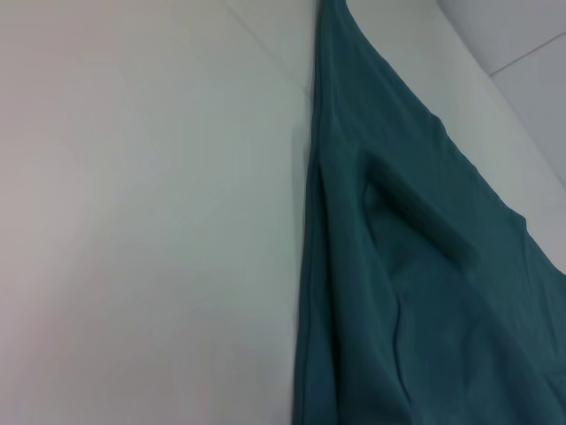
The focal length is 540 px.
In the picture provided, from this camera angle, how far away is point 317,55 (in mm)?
385

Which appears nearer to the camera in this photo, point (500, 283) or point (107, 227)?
point (107, 227)

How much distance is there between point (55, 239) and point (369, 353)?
154 mm

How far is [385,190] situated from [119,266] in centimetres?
20.1

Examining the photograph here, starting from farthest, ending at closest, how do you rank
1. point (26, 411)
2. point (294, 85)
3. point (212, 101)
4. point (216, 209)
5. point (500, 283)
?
point (500, 283) > point (294, 85) > point (212, 101) > point (216, 209) > point (26, 411)

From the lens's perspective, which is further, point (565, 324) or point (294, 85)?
point (565, 324)

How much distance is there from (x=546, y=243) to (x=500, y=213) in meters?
0.169

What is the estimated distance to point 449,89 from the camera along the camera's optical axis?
2.167 ft

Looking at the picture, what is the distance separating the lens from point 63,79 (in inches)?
7.57

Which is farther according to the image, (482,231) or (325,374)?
(482,231)

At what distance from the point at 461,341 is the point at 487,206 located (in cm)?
24.3

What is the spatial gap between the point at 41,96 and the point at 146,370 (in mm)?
97

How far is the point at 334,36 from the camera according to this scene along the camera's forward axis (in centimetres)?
41.9

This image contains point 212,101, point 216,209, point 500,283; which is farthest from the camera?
point 500,283

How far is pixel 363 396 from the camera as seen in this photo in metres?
0.242

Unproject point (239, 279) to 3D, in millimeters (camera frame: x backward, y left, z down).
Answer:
(-220, 16, 26)

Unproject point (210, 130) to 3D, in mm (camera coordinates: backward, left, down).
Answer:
(-247, 31, -39)

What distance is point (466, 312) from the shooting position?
38.1 cm

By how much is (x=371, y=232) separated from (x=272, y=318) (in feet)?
0.386

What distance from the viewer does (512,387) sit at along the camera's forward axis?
389 millimetres

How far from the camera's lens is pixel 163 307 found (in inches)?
7.24

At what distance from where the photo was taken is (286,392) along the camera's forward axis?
21.3 cm

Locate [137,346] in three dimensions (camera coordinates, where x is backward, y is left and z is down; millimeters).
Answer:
(-170, 44, 41)
